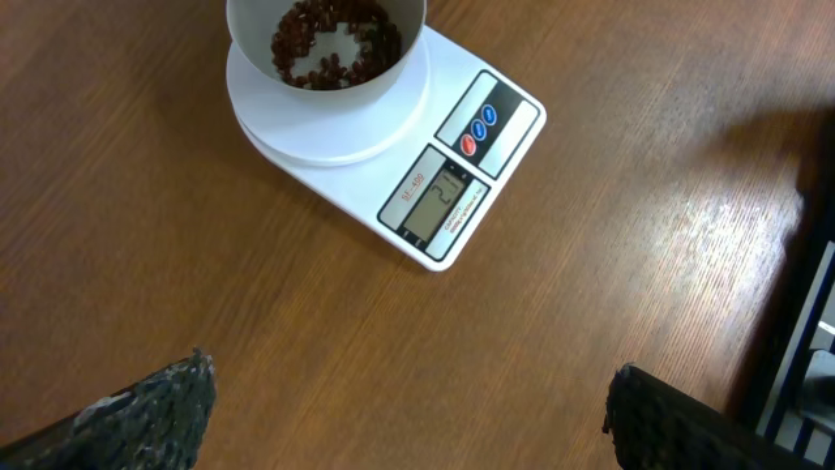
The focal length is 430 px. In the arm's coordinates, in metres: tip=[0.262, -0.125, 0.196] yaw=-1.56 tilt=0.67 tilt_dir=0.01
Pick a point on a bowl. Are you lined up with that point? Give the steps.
Bowl: pixel (262, 20)
Where the gripper would land, going straight down: (416, 347)
Error right in the image ≈ -0.105 m
Error up in the image ≈ 0.213 m
Image right, in the arm's axes = (cos(yaw), sin(yaw)) = (cos(-1.56), sin(-1.56)) = (0.011, -1.000)
Image up, in the arm's axes = (-sin(yaw), cos(yaw)) = (1.000, 0.011)
Move = error right · image right + error up · image up = -0.105 · (0.011, -1.000) + 0.213 · (1.000, 0.011) = (0.212, 0.107) m
New position = tip + move = (0.262, -0.125) + (0.212, 0.107) = (0.474, -0.018) m
Distance to move = √(0.212² + 0.107²) = 0.237 m
Lined up (within 0.02 m)? 0.237 ≥ 0.02, so no
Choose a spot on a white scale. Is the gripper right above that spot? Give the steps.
White scale: pixel (410, 157)
Where the gripper would land, going straight down: (416, 347)
Error right in the image ≈ -0.006 m
Error up in the image ≈ 0.132 m
Image right, in the arm's axes = (cos(yaw), sin(yaw)) = (cos(-1.56), sin(-1.56)) = (0.011, -1.000)
Image up, in the arm's axes = (-sin(yaw), cos(yaw)) = (1.000, 0.011)
Move = error right · image right + error up · image up = -0.006 · (0.011, -1.000) + 0.132 · (1.000, 0.011) = (0.132, 0.007) m
New position = tip + move = (0.262, -0.125) + (0.132, 0.007) = (0.394, -0.118) m
Distance to move = √(0.132² + 0.007²) = 0.132 m
Lined up (within 0.02 m)? 0.132 ≥ 0.02, so no
